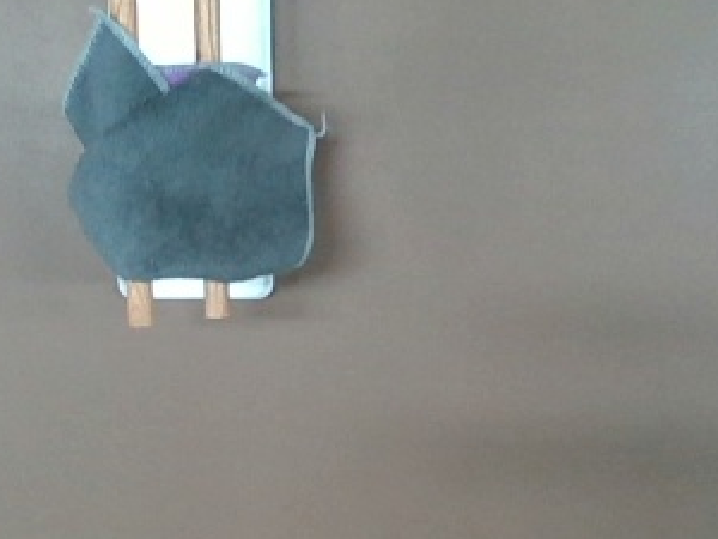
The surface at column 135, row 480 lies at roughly 0.648m from the camera.
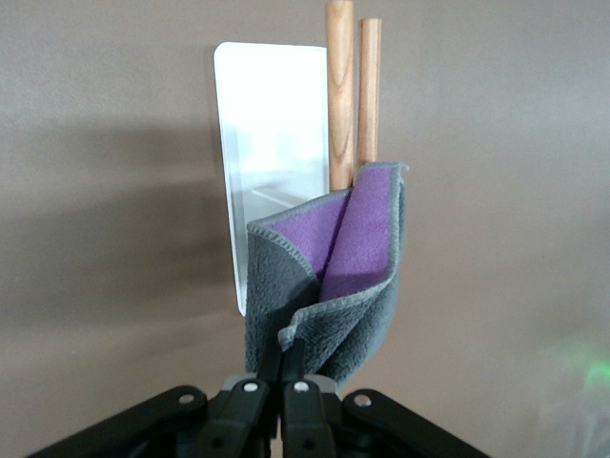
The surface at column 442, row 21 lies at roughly 0.388m from the camera.
